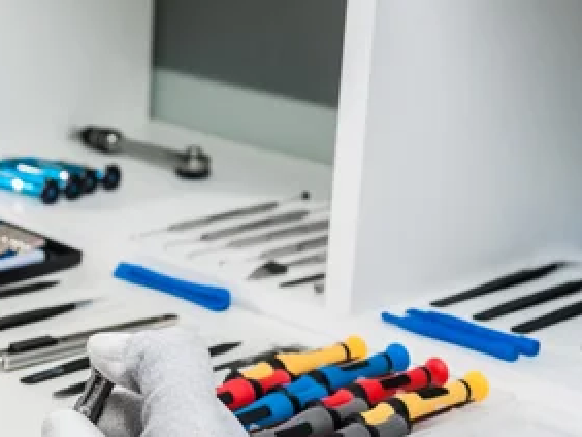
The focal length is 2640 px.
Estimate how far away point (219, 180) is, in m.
1.90
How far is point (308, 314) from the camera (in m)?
1.60
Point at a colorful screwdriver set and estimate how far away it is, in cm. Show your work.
Pixel: (341, 400)
Edge pixels: (228, 407), (488, 386)
Size in pixels = sqrt((488 - 228)^2 + (407 - 386)^2) = 261 px
Actual size ≈ 14.2 cm
Depth = focal length * actual size / size in pixels = 2640 * 14.2 / 261 = 143.6 cm
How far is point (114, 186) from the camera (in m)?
1.87
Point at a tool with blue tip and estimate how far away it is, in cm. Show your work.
Pixel: (320, 386)
Edge pixels: (238, 419), (405, 351)
Size in pixels = sqrt((405 - 238)^2 + (419 - 351)^2) = 180 px
Actual size ≈ 9.8 cm
Depth = focal length * actual size / size in pixels = 2640 * 9.8 / 180 = 143.7 cm
